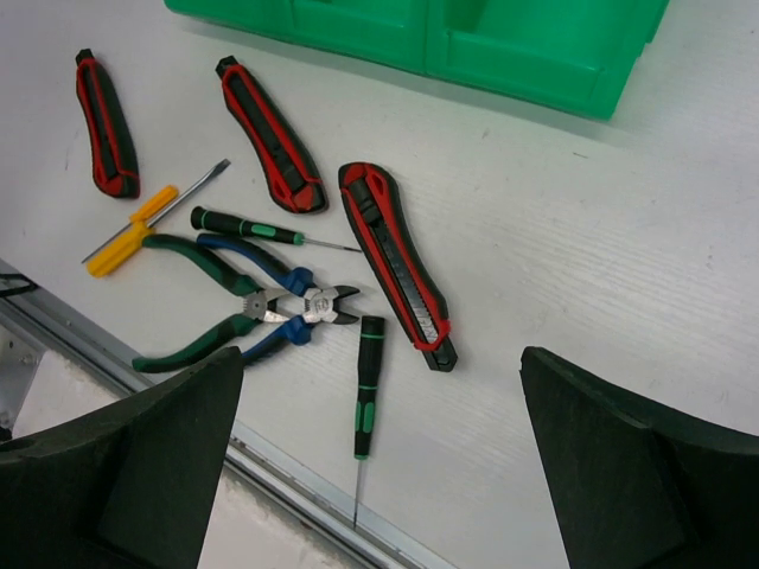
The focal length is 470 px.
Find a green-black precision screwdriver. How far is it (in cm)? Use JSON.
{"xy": [206, 219], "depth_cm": 36.3}
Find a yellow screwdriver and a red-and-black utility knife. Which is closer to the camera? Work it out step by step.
Yellow screwdriver: at (127, 243), depth ≈ 39.1 cm
Red-and-black utility knife: at (368, 186), depth ≈ 31.9 cm
Compare the depths: 31.9 < 39.1
Answer: red-and-black utility knife
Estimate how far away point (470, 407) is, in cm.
30.0
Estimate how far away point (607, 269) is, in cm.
28.1
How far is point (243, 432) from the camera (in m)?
0.355
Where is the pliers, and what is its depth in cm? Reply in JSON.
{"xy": [259, 301], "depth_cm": 34.4}
